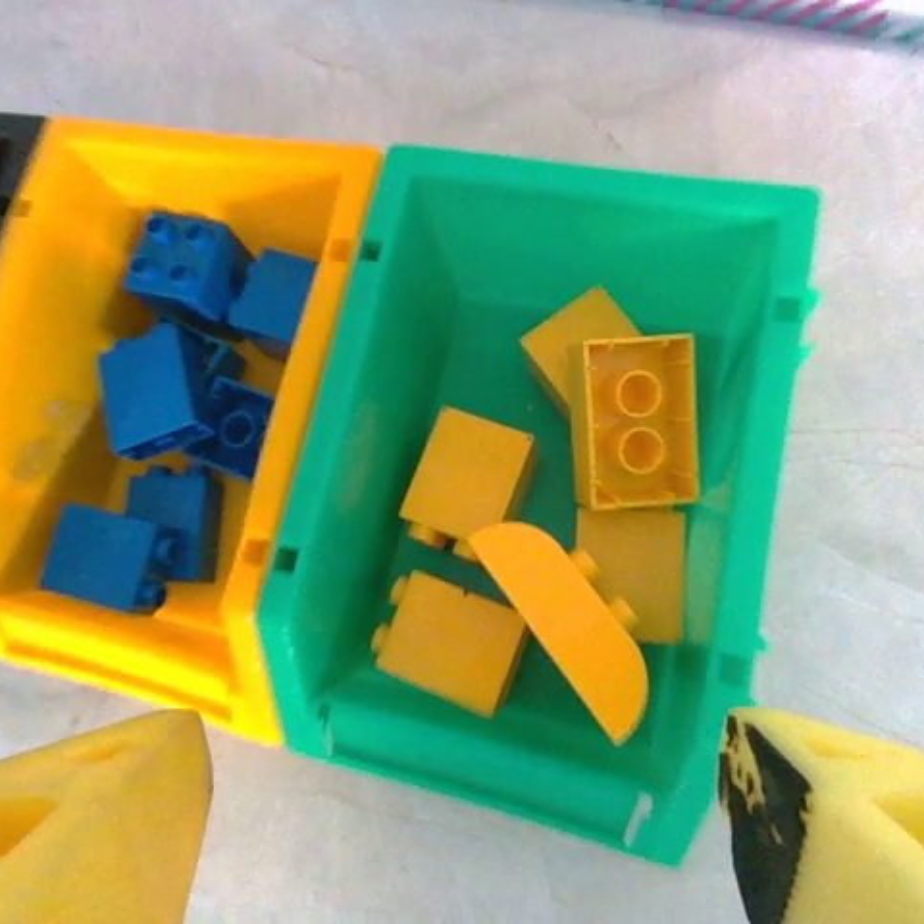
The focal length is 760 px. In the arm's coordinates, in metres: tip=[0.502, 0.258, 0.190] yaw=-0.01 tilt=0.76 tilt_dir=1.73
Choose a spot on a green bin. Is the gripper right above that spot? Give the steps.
Green bin: at (424, 289)
Spot straight below the gripper: (540, 710)
Offset right in the picture: about -0.029 m
Offset up in the picture: about 0.132 m
Picture right, in the arm's axes = (cos(yaw), sin(yaw)) = (cos(-0.01), sin(-0.01)) = (1.000, -0.010)
Picture up, in the arm's axes = (-sin(yaw), cos(yaw)) = (0.010, 1.000)
Move = offset right * picture right + offset up * picture up = -0.029 * (1.000, -0.010) + 0.132 * (0.010, 1.000) = (-0.028, 0.132) m
New position = tip + move = (0.502, 0.258) + (-0.028, 0.132) = (0.474, 0.390) m
Length of the move = sqrt((-0.028)^2 + 0.132^2) = 0.135 m
Lined up (within 0.02 m)? 0.135 >= 0.02, so no
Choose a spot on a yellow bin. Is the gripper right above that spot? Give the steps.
Yellow bin: at (20, 453)
Spot straight below the gripper: (540, 710)
Offset right in the picture: about -0.168 m
Offset up in the picture: about 0.084 m
Picture right, in the arm's axes = (cos(yaw), sin(yaw)) = (cos(-0.01), sin(-0.01)) = (1.000, -0.010)
Picture up, in the arm's axes = (-sin(yaw), cos(yaw)) = (0.010, 1.000)
Move = offset right * picture right + offset up * picture up = -0.168 * (1.000, -0.010) + 0.084 * (0.010, 1.000) = (-0.167, 0.086) m
New position = tip + move = (0.502, 0.258) + (-0.167, 0.086) = (0.335, 0.344) m
Length of the move = sqrt((-0.167)^2 + 0.086^2) = 0.188 m
Lined up (within 0.02 m)? 0.188 >= 0.02, so no
